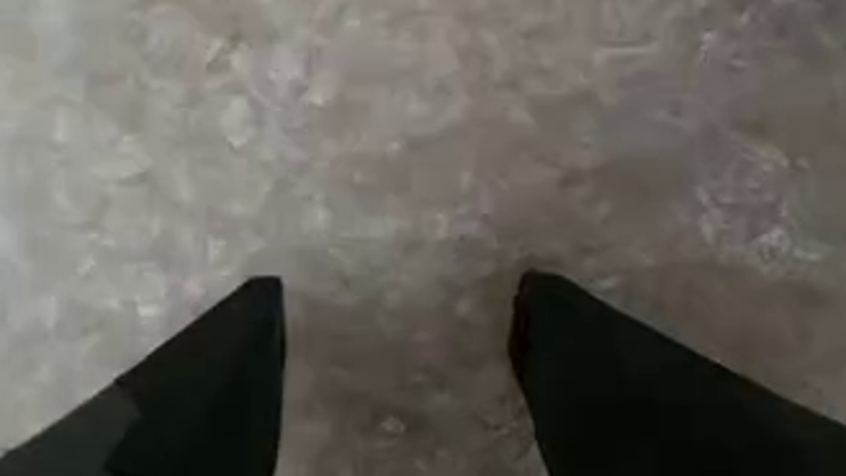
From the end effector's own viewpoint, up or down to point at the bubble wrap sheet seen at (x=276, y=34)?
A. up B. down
A. up
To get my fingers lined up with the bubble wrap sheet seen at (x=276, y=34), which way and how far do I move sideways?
0.7 inches left.
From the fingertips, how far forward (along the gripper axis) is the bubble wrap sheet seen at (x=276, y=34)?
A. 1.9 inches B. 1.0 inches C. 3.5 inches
B. 1.0 inches
